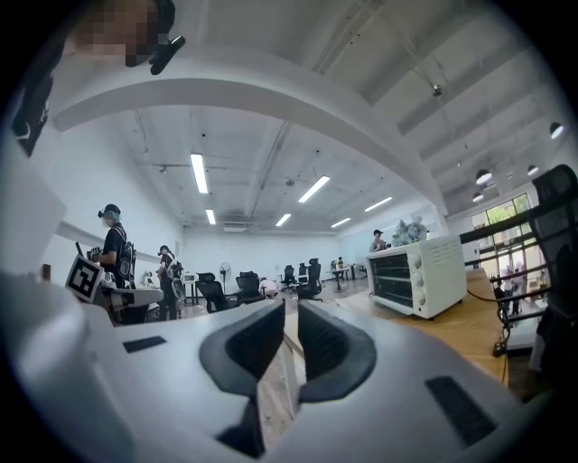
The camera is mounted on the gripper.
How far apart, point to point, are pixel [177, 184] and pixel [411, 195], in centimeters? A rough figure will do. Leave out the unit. 810
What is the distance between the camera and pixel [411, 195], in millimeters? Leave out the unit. 4314
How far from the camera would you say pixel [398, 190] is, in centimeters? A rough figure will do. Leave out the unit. 459
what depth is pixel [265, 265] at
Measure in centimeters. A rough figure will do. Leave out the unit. 567
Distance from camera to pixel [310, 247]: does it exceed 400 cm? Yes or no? Yes.
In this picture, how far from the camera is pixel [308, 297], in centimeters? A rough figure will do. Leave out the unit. 327
